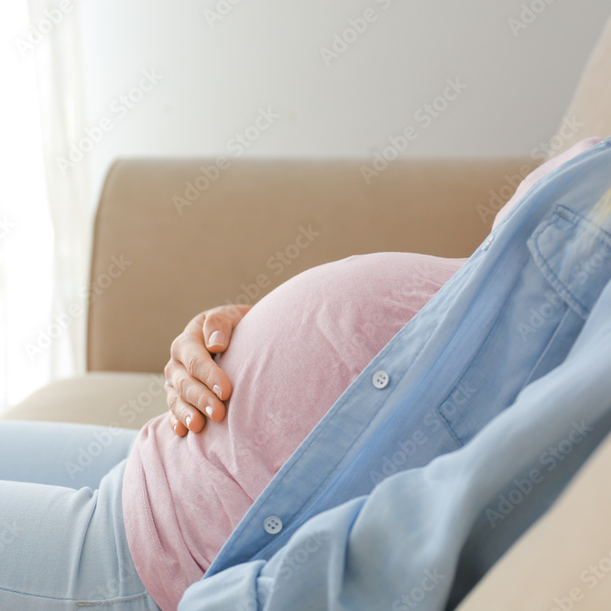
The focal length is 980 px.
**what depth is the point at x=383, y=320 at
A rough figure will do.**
3 feet

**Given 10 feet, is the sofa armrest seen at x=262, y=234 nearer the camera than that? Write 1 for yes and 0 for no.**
1

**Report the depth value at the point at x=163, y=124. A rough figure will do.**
7 feet

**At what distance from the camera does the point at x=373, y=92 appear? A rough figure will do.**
7 feet

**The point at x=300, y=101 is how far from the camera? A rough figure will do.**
7 feet

